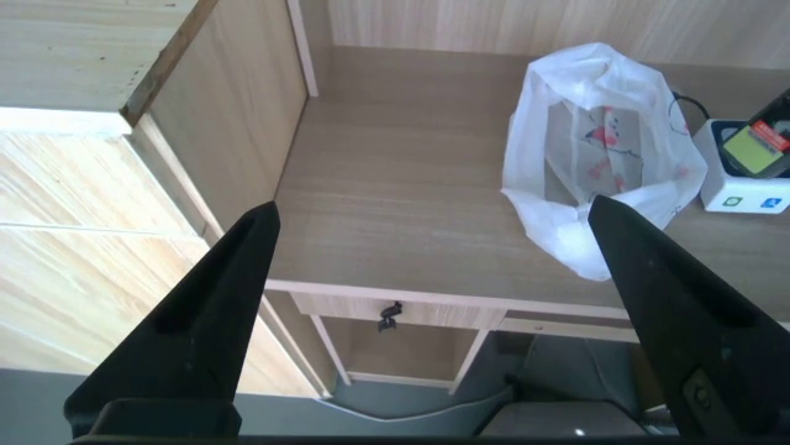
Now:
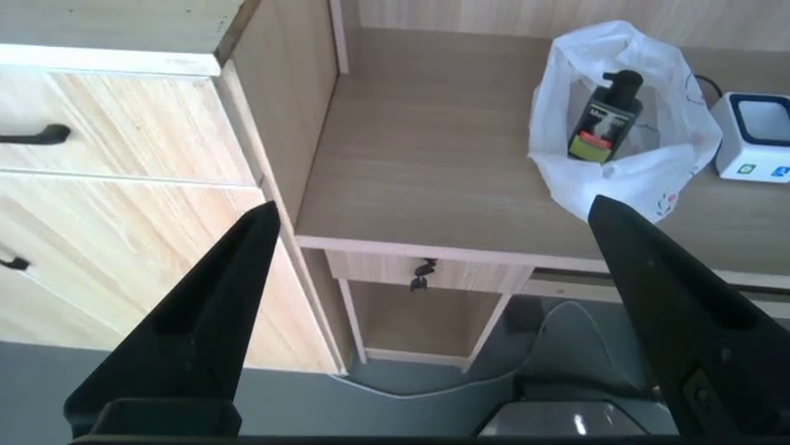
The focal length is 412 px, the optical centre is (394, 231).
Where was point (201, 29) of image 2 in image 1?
[112, 80]
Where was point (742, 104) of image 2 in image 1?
[725, 132]
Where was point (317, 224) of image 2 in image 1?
[279, 266]
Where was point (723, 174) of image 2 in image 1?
[709, 207]
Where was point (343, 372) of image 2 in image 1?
[326, 395]
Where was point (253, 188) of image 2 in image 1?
[195, 238]
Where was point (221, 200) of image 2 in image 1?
[165, 249]
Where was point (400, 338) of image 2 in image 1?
[384, 360]
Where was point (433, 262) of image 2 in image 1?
[401, 305]
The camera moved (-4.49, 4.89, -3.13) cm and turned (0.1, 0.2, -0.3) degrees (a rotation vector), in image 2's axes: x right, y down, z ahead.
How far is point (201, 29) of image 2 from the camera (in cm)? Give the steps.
In image 1: (112, 80)
Lens distortion: small
Corrected for the turn = (112, 80) rotated by (-0.1, -0.2, 0.3) degrees = (111, 79)
Shift in x = 111 - 201 = -90 px
Pixels from centre = 111 - 394 = -283 px
Depth = (focal length · move right - pixels from centre · move ahead) / shift = (412 · (-4.49) - (-283) · (-3.13)) / (-90) = (-1849.88 - 885.79) / (-90) = -2735.67 / (-90) = 30.4 cm
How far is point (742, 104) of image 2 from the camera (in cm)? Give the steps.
In image 1: (725, 132)
Lens distortion: small
Corrected for the turn = (725, 132) rotated by (-0.1, -0.2, 0.3) degrees = (723, 135)
Shift in y = 135 - 104 = 31 px
Pixels from centre = 135 - 231 = -96 px
Depth = (focal length · move down - pixels from centre · move ahead) / shift = (412 · 4.89 - (-96) · (-3.13)) / 31 = (2014.68 - 300.48) / 31 = 1714.2 / 31 = 55.3 cm
